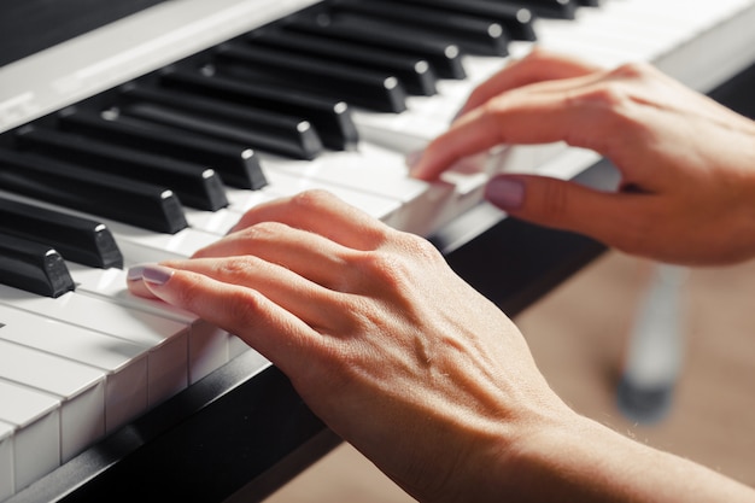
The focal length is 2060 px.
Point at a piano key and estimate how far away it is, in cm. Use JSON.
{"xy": [129, 164], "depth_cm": 77.1}
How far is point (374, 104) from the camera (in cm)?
85.1
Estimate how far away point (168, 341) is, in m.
0.664
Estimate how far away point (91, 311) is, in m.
0.681
